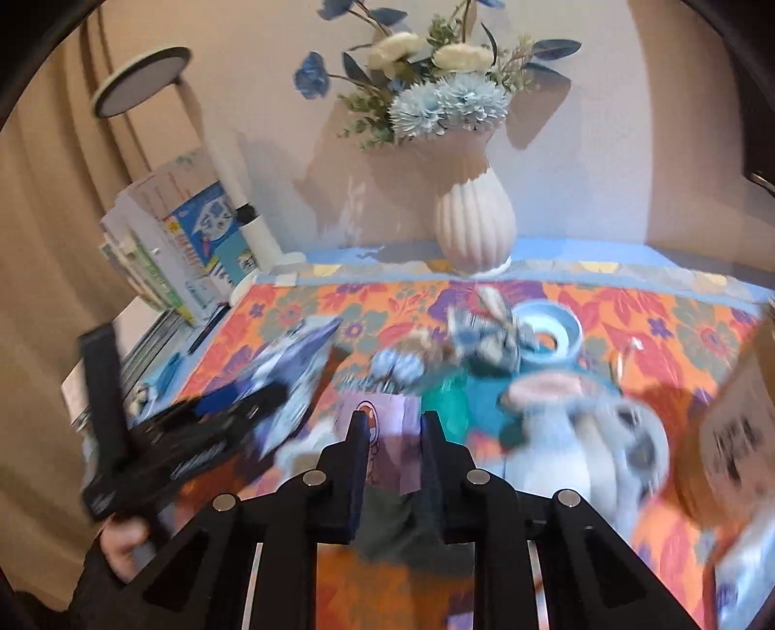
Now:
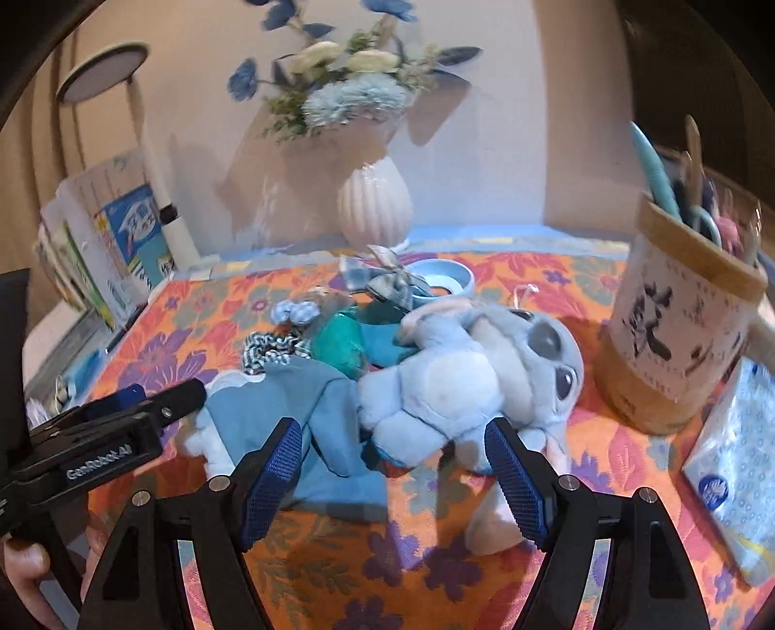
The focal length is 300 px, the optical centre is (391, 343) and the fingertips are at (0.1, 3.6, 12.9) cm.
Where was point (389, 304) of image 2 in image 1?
[497, 369]
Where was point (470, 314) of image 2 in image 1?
[577, 406]
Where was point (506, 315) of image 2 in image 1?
[612, 420]
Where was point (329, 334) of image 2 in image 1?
[435, 404]
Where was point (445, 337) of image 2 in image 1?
[553, 438]
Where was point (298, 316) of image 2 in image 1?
[401, 375]
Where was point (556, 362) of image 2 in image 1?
[645, 475]
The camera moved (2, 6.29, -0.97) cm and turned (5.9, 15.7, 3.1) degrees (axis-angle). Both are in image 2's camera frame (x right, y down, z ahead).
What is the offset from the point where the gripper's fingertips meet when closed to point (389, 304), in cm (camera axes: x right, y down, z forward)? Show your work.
In image 1: (497, 369)
Lens distortion: small
Corrected for the turn = (497, 369) rotated by (-5.9, -15.7, -3.1) degrees = (413, 395)
Shift in y = 395 − 304 = 91 px
Pixels from centre = 395 − 343 = 52 px
Depth = (focal length × move down − pixels from centre × move ahead) ÷ shift = (300 × 6.29 − 52 × (-0.97)) ÷ 91 = (1887 − (-50.44)) ÷ 91 = 1937.44 ÷ 91 = 21.3 cm
Right of the camera = (x − centre x) × depth ÷ focal length = (389 − 391) × 21.3 ÷ 300 = -0.1 cm
Down from the camera = (y − centre y) × depth ÷ focal length = (304 − 343) × 21.3 ÷ 300 = -2.8 cm
From the fingertips = (right, down, depth) − fingertips = (-0.1, -2.8, 21.3) − (0.1, 3.6, 12.9) = (-0.2, -6.4, 8.4) cm
Between the fingers? no
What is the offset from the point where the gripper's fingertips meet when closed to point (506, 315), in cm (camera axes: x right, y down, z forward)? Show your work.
In image 1: (612, 420)
Lens distortion: too large to triangulate
Depth by eye ≈ 14.9 cm
Right of the camera ≈ 6.1 cm
Down from the camera ≈ -1.5 cm
From the fingertips = (right, down, depth) − fingertips = (6.1, -1.5, 14.9) − (0.1, 3.6, 12.9) = (6.0, -5.1, 2.0) cm
Between the fingers? no
